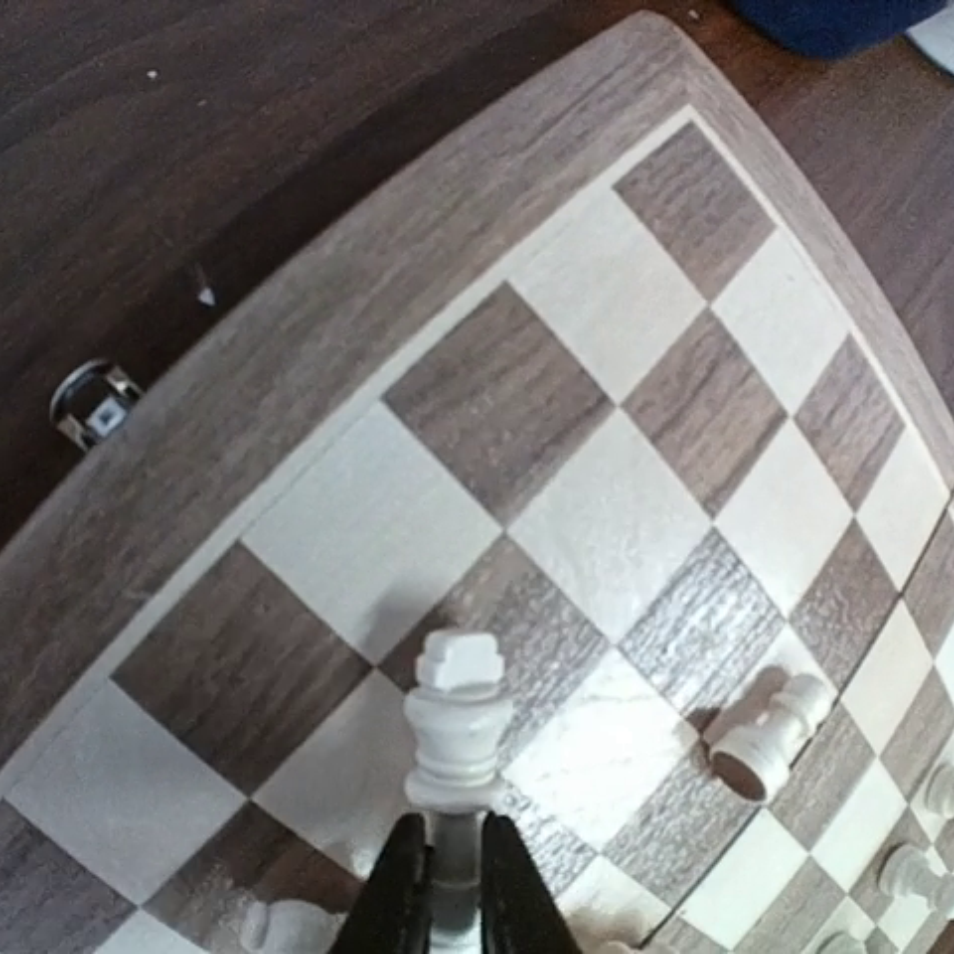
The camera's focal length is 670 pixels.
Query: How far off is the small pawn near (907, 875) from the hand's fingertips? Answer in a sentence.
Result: The small pawn near (907, 875) sits 5.6 inches from the gripper's fingertips.
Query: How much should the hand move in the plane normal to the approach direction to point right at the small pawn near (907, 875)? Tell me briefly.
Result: Go 4.9 inches to the right and 2.6 inches down.
